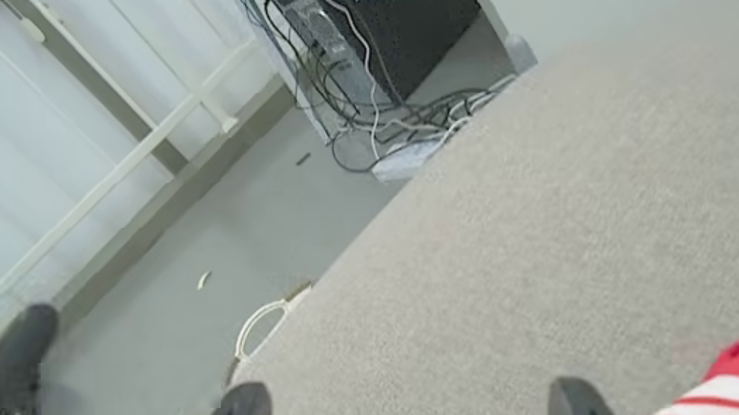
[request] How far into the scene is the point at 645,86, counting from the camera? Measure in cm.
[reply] 42.1
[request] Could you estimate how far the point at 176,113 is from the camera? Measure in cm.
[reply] 210.1
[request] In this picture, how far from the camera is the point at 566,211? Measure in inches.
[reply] 14.2
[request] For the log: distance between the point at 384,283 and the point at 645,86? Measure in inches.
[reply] 7.8
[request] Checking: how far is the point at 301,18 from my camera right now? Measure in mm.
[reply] 1513
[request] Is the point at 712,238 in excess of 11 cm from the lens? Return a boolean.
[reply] true
